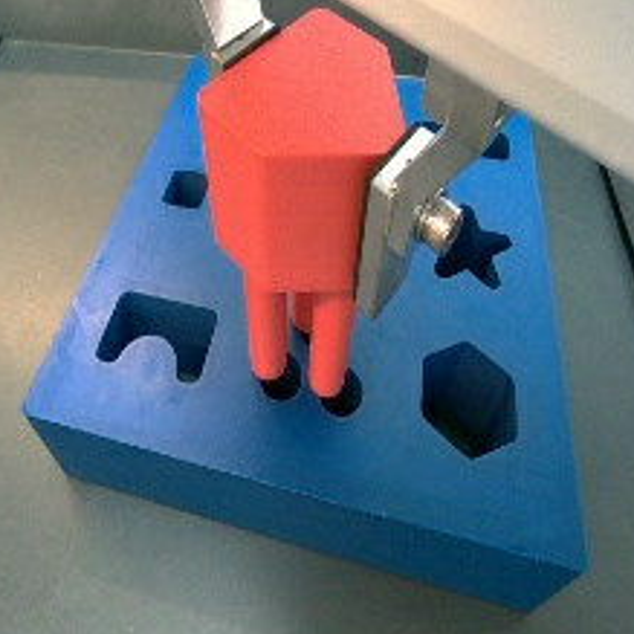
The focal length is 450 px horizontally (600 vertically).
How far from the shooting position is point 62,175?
1.062 feet

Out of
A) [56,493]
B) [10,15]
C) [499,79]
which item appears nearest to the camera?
[499,79]

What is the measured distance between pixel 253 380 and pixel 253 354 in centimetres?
2.2

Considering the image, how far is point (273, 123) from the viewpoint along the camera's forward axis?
0.376 feet

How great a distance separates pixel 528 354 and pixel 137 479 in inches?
7.10

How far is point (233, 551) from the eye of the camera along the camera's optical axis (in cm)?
20.7

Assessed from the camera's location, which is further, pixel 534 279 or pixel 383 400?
pixel 534 279

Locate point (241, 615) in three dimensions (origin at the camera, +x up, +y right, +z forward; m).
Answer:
(-0.098, -0.033, 0.195)

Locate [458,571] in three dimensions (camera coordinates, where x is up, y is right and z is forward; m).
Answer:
(-0.078, 0.057, 0.187)

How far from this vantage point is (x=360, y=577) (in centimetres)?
20.5

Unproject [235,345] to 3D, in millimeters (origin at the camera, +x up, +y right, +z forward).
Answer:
(-10, -37, 201)

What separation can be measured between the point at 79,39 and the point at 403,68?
29.9cm

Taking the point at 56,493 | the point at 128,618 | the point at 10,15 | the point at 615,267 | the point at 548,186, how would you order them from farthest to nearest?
1. the point at 10,15
2. the point at 548,186
3. the point at 615,267
4. the point at 56,493
5. the point at 128,618

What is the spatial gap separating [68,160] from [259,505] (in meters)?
0.265

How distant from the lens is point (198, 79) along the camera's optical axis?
0.996 ft

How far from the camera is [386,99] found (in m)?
0.121

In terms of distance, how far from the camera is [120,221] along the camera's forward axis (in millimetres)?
236

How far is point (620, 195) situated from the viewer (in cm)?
32.2

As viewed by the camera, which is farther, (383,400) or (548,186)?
(548,186)

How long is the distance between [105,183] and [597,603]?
1.132 feet

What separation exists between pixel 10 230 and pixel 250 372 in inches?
8.54

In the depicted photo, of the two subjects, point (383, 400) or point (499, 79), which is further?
point (383, 400)

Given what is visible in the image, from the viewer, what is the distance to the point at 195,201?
0.270 meters
